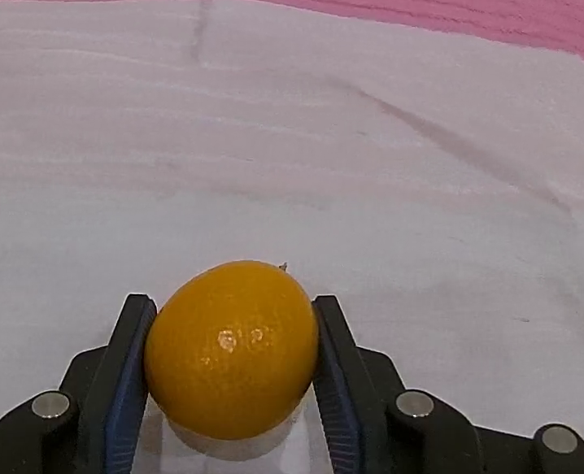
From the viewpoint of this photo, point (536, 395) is 14.6 cm away.
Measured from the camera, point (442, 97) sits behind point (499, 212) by 3.3 cm.
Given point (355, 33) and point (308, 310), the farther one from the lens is point (355, 33).
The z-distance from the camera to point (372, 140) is 19.5 cm.
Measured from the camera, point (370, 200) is 17.8 cm away.
